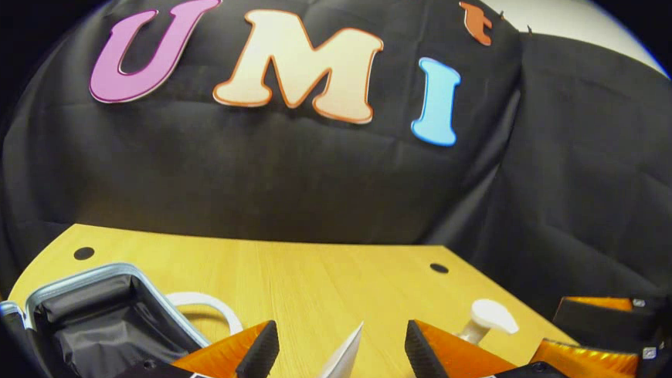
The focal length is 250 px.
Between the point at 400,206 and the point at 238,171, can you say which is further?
the point at 400,206

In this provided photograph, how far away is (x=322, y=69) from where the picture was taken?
483 millimetres

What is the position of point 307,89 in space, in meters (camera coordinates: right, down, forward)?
(-0.060, -0.241, 0.485)

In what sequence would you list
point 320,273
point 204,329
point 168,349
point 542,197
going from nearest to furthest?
point 168,349
point 204,329
point 320,273
point 542,197

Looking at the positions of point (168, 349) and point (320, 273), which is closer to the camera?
point (168, 349)

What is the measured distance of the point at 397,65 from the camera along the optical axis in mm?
541

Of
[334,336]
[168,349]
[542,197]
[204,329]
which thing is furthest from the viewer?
[542,197]

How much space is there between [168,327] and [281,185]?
393 millimetres

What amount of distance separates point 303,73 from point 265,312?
50.9cm

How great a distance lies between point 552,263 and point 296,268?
710mm

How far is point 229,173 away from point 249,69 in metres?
0.254

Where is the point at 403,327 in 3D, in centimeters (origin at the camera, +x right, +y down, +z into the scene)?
(10.8, 24.7, 32.4)

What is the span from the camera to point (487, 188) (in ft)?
2.449

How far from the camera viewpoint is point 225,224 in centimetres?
51.3

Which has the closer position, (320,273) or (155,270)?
(155,270)

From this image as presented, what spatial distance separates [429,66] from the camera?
1.872ft

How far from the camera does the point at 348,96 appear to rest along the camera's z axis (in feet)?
1.701

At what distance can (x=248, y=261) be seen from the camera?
1.470 feet

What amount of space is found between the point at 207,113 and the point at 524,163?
0.910 meters

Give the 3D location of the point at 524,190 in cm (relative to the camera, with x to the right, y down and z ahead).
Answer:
(61.2, -2.4, 64.3)

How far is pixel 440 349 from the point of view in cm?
8.5

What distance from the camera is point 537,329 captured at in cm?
32.0

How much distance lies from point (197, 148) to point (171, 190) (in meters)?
0.116
